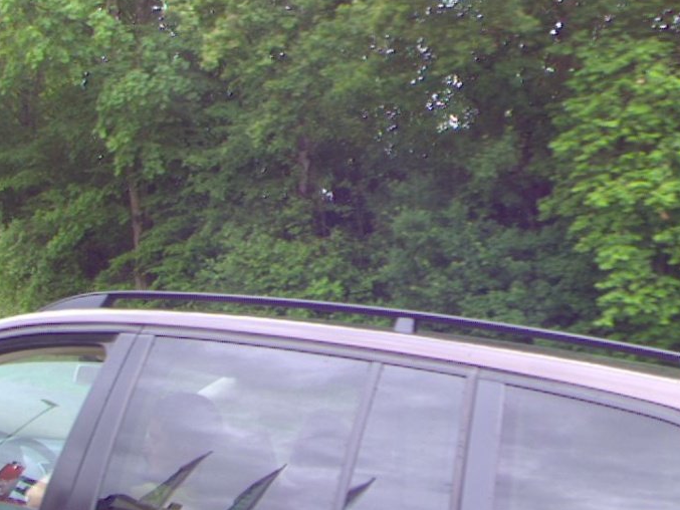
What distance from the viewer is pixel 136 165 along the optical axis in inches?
939

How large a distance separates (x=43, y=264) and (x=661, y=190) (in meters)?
17.5

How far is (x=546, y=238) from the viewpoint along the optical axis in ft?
51.9

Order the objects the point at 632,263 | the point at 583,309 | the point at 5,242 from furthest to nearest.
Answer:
1. the point at 5,242
2. the point at 583,309
3. the point at 632,263

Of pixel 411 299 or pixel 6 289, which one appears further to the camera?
pixel 6 289

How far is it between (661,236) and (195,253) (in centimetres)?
1245

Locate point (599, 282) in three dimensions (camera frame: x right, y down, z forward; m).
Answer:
(3.95, 0.41, 15.05)

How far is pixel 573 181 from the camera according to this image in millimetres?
14665

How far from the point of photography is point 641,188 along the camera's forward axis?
1258 cm

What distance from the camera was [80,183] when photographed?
83.5 feet

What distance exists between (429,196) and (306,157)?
5088 millimetres

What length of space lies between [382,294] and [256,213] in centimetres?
313

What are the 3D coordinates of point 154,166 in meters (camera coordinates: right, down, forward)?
(-3.68, -1.65, 20.12)

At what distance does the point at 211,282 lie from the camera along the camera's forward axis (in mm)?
24657

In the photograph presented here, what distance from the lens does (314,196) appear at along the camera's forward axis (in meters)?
21.1

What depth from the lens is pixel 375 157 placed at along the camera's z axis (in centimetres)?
2147

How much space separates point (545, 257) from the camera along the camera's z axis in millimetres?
15955

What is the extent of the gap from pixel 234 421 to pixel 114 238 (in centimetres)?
2291

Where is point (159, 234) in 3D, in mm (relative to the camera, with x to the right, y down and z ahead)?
(-4053, -400, 22616)

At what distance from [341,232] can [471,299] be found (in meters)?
6.98

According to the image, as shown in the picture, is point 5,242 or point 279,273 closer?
point 279,273

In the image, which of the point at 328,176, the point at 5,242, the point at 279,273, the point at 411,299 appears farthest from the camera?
the point at 5,242

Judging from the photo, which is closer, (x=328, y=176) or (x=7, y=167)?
(x=328, y=176)
